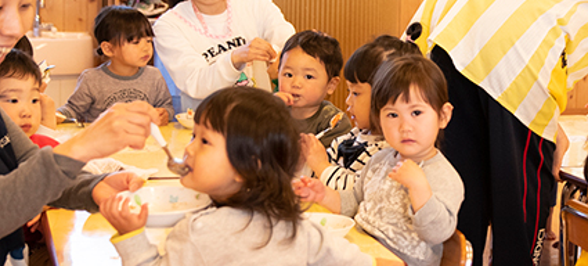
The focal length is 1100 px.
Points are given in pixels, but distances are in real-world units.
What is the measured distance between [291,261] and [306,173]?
2.71 ft

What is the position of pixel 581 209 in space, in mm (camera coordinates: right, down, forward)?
(696, 185, 2601)

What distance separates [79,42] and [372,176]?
4.27 m

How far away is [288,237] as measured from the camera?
192 centimetres

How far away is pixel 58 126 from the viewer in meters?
3.62

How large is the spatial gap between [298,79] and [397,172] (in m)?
0.97

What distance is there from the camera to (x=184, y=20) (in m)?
3.77

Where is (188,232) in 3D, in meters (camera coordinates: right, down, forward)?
(-0.18, 0.17, 1.89)

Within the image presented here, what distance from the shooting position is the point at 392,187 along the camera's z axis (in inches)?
96.7

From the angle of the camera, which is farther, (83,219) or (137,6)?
(137,6)

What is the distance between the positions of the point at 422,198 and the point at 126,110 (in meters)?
0.70

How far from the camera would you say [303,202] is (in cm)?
226

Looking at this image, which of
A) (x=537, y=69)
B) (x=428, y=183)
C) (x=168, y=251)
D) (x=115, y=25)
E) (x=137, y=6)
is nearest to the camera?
(x=168, y=251)

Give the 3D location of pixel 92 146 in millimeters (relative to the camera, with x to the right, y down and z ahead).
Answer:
(-329, 23, 1865)

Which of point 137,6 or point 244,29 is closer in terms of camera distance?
point 244,29

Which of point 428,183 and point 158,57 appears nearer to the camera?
point 428,183

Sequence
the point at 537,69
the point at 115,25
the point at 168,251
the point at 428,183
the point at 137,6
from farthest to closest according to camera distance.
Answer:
the point at 137,6 → the point at 115,25 → the point at 537,69 → the point at 428,183 → the point at 168,251

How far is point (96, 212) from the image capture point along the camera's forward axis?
92.3 inches

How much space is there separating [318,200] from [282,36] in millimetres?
1580

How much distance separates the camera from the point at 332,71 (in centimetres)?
324

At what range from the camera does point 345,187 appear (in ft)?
8.66

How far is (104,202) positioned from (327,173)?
2.83 feet

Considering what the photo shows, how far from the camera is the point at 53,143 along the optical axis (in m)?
3.01
